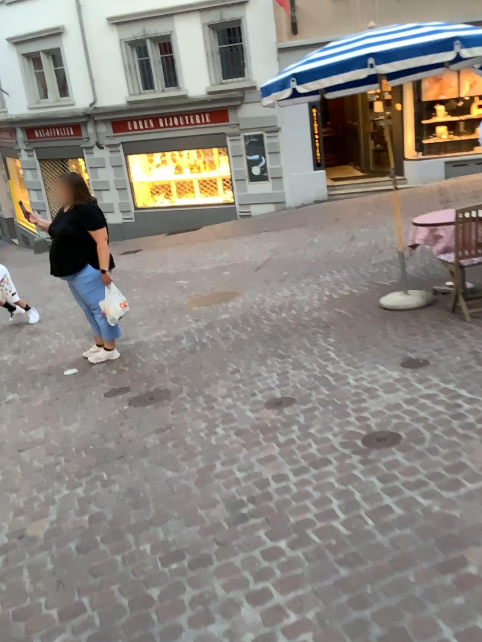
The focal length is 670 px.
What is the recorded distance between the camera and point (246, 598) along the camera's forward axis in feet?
7.77

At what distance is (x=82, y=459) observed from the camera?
3.87m

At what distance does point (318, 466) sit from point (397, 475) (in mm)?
402

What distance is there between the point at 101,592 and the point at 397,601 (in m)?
1.11

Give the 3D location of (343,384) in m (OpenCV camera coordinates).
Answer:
(0.66, 0.40, 4.28)

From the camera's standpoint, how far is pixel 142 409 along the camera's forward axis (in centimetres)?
453

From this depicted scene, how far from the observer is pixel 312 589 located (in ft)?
7.71

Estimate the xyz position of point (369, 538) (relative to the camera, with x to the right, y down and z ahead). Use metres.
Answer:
(0.49, 0.83, 2.58)

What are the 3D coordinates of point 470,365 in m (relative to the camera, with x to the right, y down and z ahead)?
(1.43, 0.28, 4.17)

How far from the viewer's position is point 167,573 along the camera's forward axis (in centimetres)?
262

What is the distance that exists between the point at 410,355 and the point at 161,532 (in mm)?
2293

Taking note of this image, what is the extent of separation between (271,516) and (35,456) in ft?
5.92

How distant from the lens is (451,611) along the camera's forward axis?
211cm

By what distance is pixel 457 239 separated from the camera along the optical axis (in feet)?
16.0

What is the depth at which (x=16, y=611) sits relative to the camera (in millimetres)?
2581

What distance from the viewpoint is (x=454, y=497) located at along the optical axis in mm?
2736
